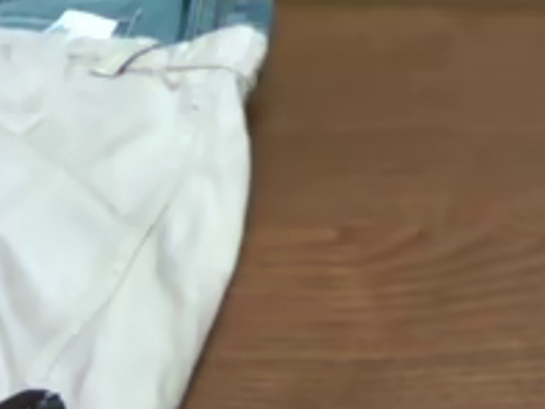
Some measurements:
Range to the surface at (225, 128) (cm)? 44.9
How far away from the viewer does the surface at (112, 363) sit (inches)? 13.5
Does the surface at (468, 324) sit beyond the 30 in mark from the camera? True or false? false
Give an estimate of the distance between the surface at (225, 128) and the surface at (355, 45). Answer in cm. 16.4
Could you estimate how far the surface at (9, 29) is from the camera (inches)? 21.7
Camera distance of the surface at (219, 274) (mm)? 394
